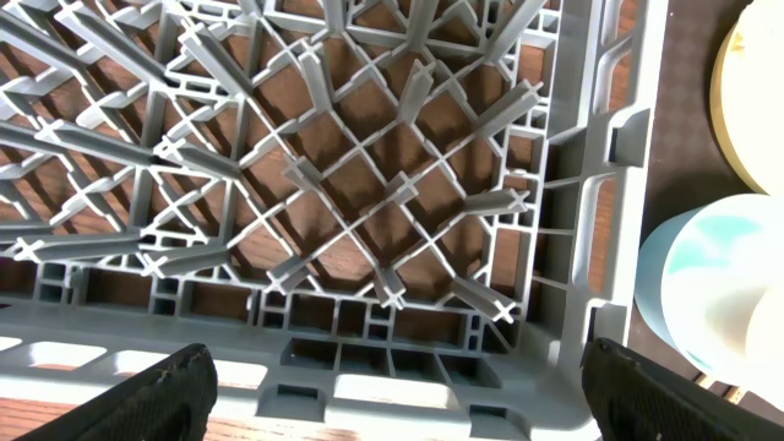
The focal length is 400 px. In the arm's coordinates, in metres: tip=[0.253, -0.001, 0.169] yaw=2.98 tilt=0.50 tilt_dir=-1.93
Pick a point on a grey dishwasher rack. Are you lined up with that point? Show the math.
Grey dishwasher rack: at (368, 208)
Going straight down, the gripper lands at: (366, 282)
Error right in the image ≈ 0.001 m
Error up in the image ≈ 0.049 m
Image right, in the arm's axes = (cos(yaw), sin(yaw)) = (cos(2.98), sin(2.98)) = (-0.987, 0.161)
Image up, in the arm's axes = (-sin(yaw), cos(yaw)) = (-0.161, -0.987)
Move = error right × image right + error up × image up = 0.001 × (-0.987, 0.161) + 0.049 × (-0.161, -0.987) = (-0.009, -0.048) m
Goal = tip + move = (0.253, -0.001) + (-0.009, -0.048) = (0.244, -0.049) m
Length of the move = √((-0.009)² + (-0.048)²) = 0.049 m
Lined up (within 0.02 m)? 0.049 ≥ 0.02, so no
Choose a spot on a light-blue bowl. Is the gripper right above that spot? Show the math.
Light-blue bowl: at (723, 295)
Going straight down, the gripper lands at: (366, 282)
Error right in the image ≈ 0.202 m
Error up in the image ≈ -0.002 m
Image right, in the arm's axes = (cos(yaw), sin(yaw)) = (cos(2.98), sin(2.98)) = (-0.987, 0.161)
Image up, in the arm's axes = (-sin(yaw), cos(yaw)) = (-0.161, -0.987)
Move = error right × image right + error up × image up = 0.202 × (-0.987, 0.161) + (-0.002) × (-0.161, -0.987) = (-0.199, 0.034) m
Goal = tip + move = (0.253, -0.001) + (-0.199, 0.034) = (0.054, 0.033) m
Length of the move = √((-0.199)² + 0.034²) = 0.202 m
Lined up (within 0.02 m)? 0.202 ≥ 0.02, so no
